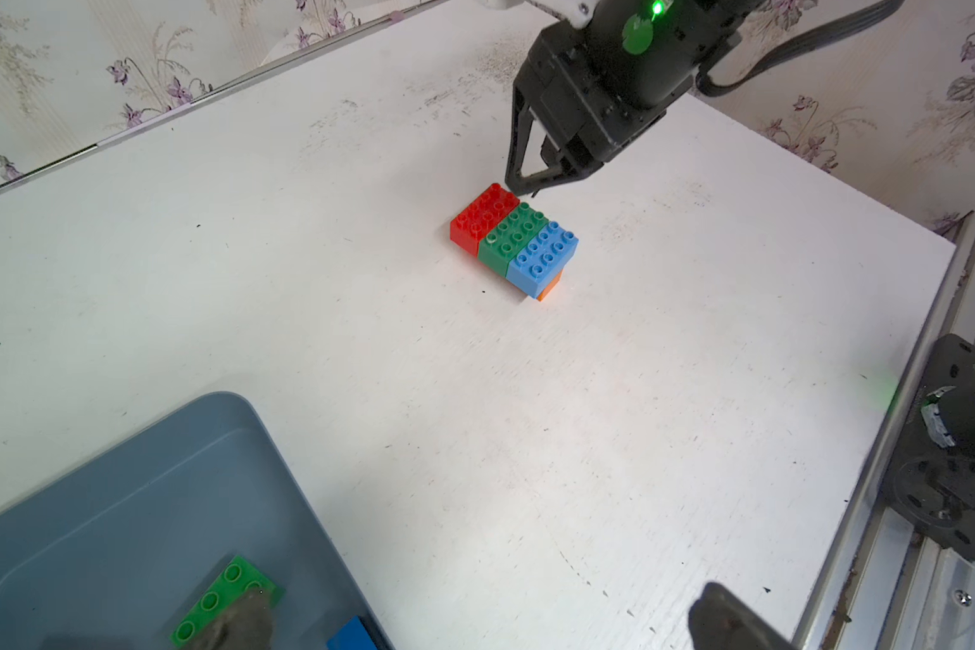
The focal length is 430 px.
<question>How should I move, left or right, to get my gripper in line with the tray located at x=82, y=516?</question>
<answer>left</answer>
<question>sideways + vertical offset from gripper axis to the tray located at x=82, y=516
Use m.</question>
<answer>left 0.258 m, down 0.116 m</answer>
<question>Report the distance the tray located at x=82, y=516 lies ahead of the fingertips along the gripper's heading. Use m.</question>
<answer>about 0.140 m</answer>
